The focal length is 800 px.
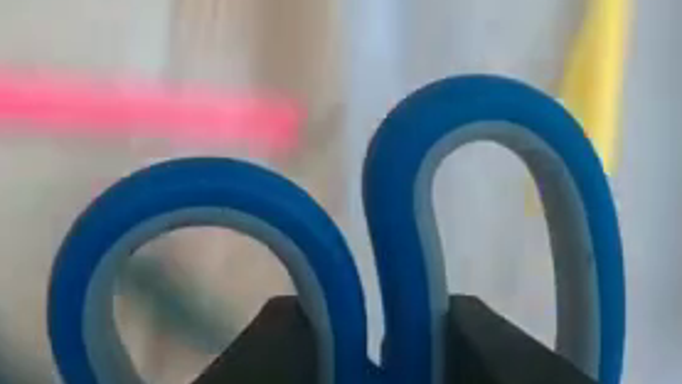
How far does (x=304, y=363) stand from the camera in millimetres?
86

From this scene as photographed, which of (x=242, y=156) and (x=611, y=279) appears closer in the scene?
(x=611, y=279)

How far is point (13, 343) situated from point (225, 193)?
0.318 ft

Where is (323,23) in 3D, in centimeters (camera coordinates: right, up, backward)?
(-0.5, 4.2, -20.2)

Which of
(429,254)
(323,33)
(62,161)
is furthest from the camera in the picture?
(323,33)

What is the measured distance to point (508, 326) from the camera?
0.314 ft

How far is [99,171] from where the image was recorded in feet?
0.580

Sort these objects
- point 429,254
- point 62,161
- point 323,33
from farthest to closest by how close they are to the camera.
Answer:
point 323,33 → point 62,161 → point 429,254

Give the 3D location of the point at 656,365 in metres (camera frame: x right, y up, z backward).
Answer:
(0.094, -0.052, -0.246)

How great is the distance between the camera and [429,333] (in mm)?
98

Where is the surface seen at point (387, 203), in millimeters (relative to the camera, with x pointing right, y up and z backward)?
(6, -1, -98)

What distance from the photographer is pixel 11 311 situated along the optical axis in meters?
0.169

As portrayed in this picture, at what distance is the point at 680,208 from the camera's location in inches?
9.80

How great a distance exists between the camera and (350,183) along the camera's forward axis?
0.205 meters

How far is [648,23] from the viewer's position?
0.243 metres

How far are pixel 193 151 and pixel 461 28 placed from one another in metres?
0.081

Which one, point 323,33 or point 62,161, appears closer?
point 62,161

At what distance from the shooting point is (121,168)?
0.588 ft

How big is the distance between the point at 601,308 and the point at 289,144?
10.2 centimetres

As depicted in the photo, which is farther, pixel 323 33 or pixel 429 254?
pixel 323 33

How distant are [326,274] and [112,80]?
0.100 meters

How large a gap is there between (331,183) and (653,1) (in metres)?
0.117

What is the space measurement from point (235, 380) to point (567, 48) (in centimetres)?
18.1
